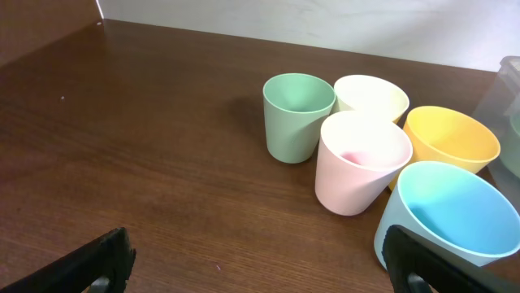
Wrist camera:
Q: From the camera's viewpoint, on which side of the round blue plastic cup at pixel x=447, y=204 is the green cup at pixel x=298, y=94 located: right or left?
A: Left.
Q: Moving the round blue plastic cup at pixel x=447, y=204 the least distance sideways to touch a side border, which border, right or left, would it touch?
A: Right.
